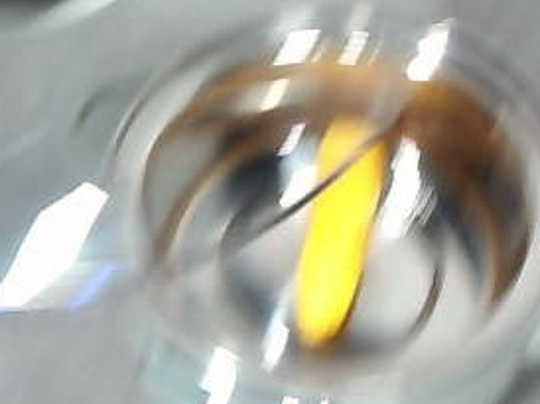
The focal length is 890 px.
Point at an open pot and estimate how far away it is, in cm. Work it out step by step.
Location: (361, 259)
Endpoints: (144, 360), (534, 96)
Span in the image = √((534 − 144)² + (360 − 96)²) = 471 px
Real span ≈ 24.3 cm
Depth = focal length × real span / span in the image = 890 × 24.3 / 471 = 45.9 cm
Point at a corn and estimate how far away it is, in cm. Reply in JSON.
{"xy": [336, 229], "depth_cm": 49.1}
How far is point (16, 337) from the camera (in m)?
0.56
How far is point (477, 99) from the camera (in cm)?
47.0
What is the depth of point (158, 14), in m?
0.68
